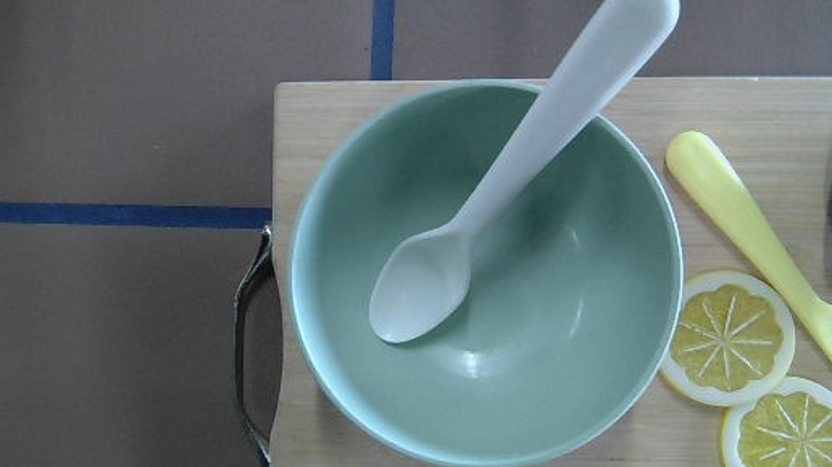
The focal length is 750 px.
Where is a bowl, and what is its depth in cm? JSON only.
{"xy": [481, 268], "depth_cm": 31.0}
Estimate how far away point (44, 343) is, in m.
0.358
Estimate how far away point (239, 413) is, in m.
0.349
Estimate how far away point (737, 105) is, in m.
0.325
